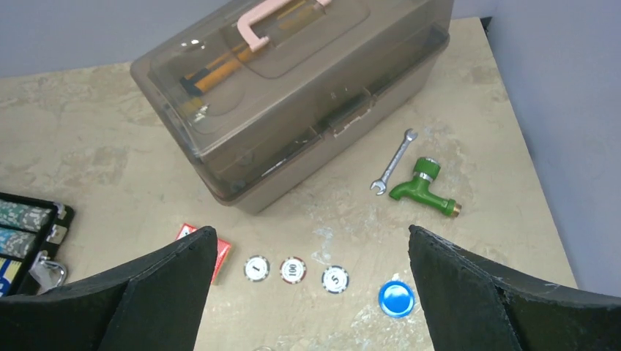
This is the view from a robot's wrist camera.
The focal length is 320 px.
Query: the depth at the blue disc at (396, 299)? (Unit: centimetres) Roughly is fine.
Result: Around 45 cm.
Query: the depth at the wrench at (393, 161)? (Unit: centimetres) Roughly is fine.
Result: Around 53 cm.
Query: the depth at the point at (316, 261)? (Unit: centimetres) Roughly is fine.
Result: Around 49 cm.
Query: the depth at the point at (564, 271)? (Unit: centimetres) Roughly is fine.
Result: Around 45 cm.
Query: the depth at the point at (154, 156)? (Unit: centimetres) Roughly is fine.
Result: Around 59 cm.
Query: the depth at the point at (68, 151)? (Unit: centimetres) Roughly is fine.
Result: Around 62 cm.
